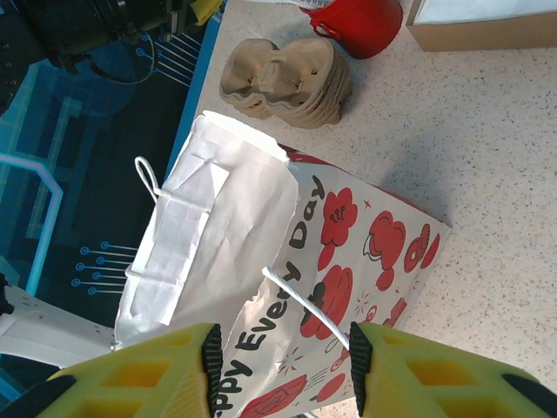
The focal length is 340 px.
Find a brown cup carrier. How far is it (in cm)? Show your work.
Position in the image: (297, 83)
Opposite edges: (285, 46), (285, 121)
Size in the image = 121 - 46 = 75 px
Real size ~ 10.8 cm
Depth = focal length * real size / size in the image = 340 * 10.8 / 75 = 49.0 cm
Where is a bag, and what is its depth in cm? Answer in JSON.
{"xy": [246, 204], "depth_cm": 32.3}
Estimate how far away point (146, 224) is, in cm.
84.7
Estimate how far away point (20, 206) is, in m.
0.663
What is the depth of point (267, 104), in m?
0.472
